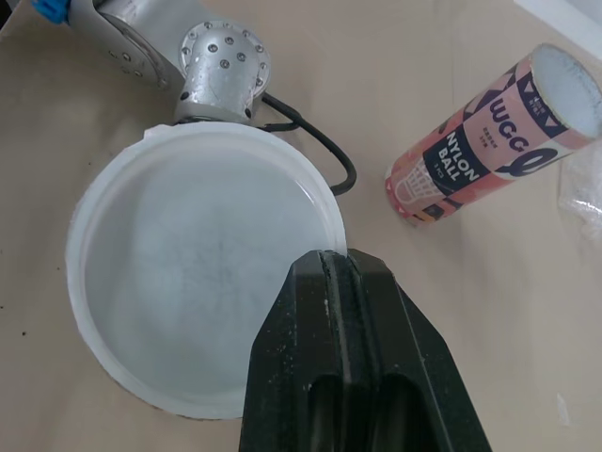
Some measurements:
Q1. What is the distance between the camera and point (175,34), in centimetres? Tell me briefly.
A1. Point (175,34) lies at roughly 20.9 cm from the camera.

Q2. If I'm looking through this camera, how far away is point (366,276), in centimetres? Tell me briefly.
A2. Point (366,276) has a depth from the camera of 7.2 cm.

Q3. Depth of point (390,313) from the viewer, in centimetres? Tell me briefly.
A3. The z-distance from the camera to point (390,313) is 6.4 cm.

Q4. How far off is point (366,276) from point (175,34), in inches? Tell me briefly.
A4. The real-world distance between point (175,34) and point (366,276) is approximately 7.9 in.

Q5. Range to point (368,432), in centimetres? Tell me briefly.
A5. The distance between the lens and point (368,432) is 6.0 cm.

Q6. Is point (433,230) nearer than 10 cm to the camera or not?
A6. no

